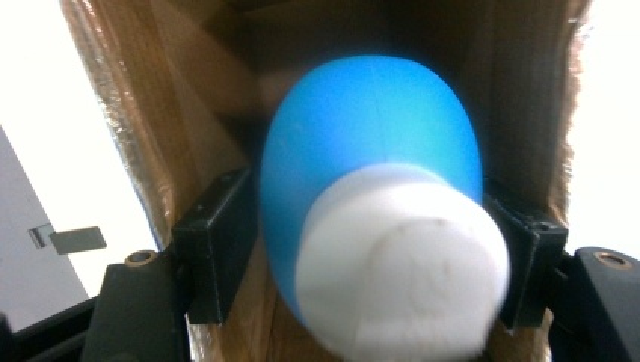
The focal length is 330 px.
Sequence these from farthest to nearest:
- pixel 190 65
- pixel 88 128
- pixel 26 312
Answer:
pixel 26 312
pixel 88 128
pixel 190 65

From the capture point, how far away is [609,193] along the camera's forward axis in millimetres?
251

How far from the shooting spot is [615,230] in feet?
0.86

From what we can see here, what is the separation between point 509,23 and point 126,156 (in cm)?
9.9

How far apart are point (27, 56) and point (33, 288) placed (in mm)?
226

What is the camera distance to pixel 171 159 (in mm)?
86

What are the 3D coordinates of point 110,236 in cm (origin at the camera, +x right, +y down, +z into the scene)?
(-18.5, 4.8, 28.7)

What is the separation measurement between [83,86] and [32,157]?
8.1 cm

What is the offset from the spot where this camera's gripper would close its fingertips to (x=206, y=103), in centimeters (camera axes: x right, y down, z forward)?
(-5.0, -3.5, 0.3)

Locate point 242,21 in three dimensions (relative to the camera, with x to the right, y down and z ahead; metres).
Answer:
(-0.046, -0.094, 0.191)

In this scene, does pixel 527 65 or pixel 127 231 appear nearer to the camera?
pixel 527 65

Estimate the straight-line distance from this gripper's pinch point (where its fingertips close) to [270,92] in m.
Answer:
0.14

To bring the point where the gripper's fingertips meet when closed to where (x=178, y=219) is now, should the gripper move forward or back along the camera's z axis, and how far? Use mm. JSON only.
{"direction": "back", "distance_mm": 42}

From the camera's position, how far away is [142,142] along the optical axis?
74mm

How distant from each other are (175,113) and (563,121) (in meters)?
0.10

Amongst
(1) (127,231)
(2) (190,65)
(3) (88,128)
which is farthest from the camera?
(1) (127,231)

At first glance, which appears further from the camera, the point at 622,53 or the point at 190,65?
the point at 622,53

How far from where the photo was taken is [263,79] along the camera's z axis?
21.9 centimetres

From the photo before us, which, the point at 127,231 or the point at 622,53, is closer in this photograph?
the point at 622,53

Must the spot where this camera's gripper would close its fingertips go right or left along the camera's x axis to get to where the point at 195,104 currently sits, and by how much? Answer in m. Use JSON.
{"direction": "left", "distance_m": 0.050}

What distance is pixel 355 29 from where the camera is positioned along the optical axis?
211 mm

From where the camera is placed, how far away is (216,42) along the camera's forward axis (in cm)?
13.8

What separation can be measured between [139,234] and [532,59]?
30.4cm

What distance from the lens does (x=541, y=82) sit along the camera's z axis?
7.6 centimetres

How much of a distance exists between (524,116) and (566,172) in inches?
0.67

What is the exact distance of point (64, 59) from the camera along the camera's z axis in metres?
0.23

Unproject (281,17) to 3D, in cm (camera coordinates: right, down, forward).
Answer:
(-2.5, -10.4, 20.8)
